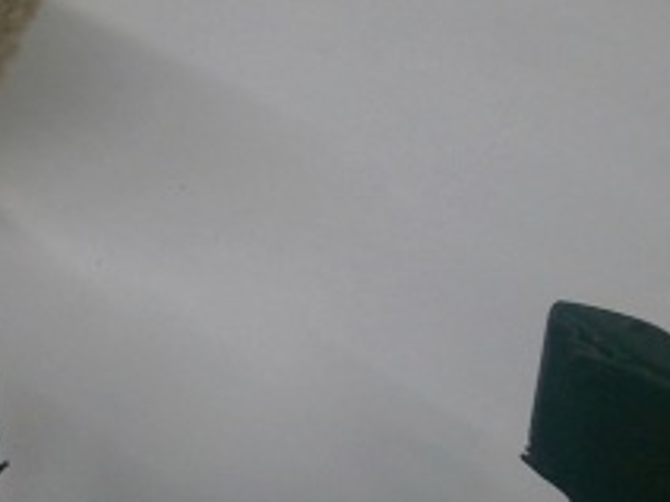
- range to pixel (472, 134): 237 mm
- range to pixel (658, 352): 87 mm
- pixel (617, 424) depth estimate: 85 mm
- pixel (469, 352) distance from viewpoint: 173 mm
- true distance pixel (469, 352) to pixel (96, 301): 89 mm
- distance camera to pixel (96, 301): 146 mm
